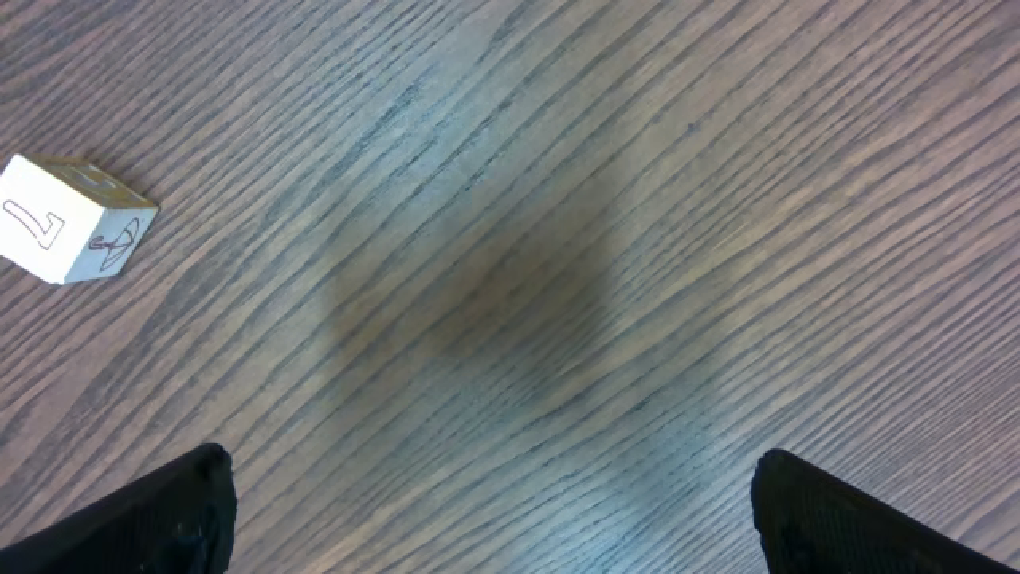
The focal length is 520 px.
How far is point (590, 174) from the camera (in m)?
0.193
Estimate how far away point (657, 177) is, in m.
0.194
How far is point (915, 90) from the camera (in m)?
0.194
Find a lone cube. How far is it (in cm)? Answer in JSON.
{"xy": [72, 220], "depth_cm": 15.8}
